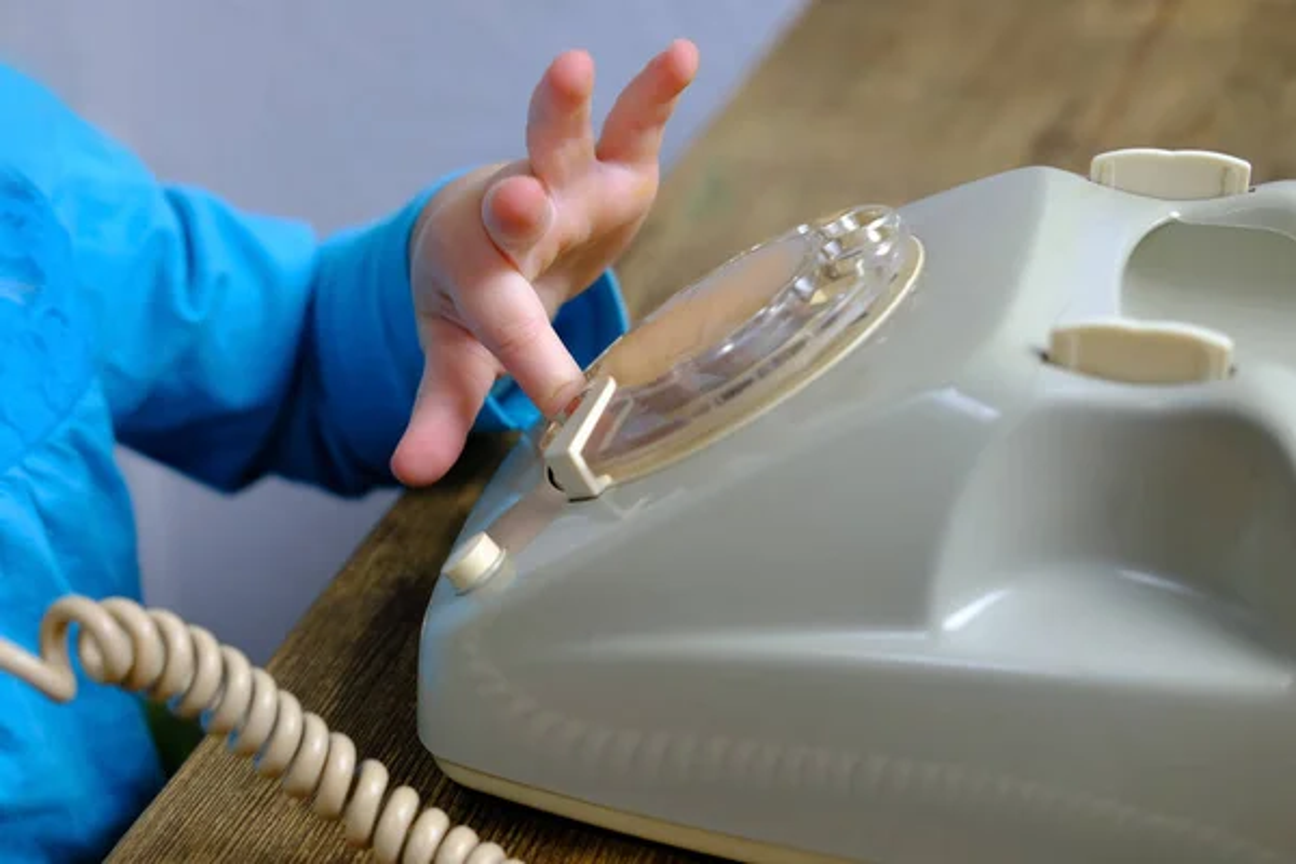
Relative to the camera, the clear plastic dial sits at a depth of 33.5 centimetres.
The object referred to as the clear plastic dial is roughly 7.2 centimetres long.
